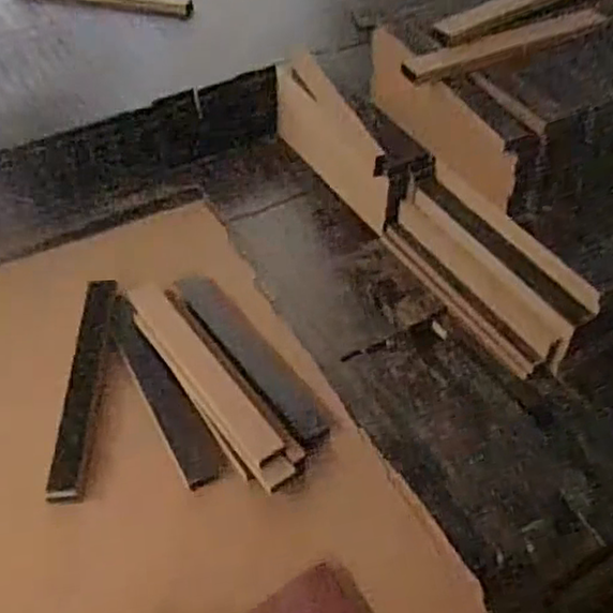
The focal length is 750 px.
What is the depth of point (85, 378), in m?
0.514
